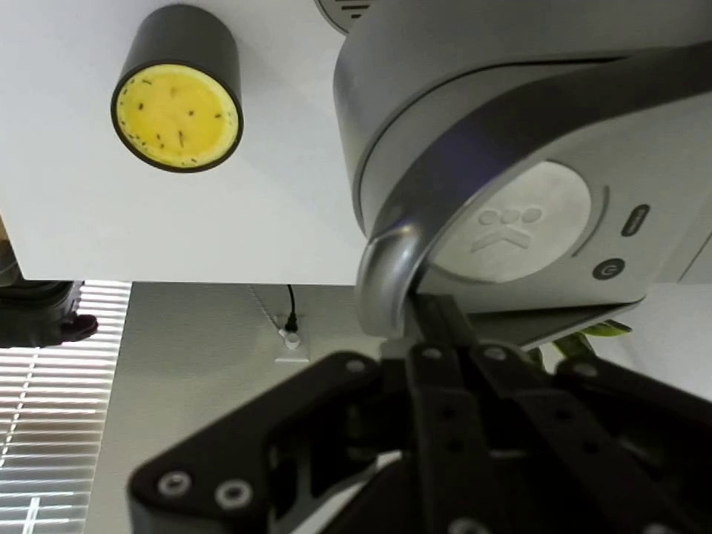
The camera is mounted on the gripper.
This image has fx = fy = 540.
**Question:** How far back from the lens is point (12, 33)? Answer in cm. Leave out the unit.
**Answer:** 41.6

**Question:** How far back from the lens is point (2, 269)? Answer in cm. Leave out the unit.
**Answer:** 67.1

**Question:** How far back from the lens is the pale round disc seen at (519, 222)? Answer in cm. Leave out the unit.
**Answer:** 18.8

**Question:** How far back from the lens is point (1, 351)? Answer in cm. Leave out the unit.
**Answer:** 102.5

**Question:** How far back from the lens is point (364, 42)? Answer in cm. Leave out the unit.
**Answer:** 23.0

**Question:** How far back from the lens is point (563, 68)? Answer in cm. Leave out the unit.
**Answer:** 18.0

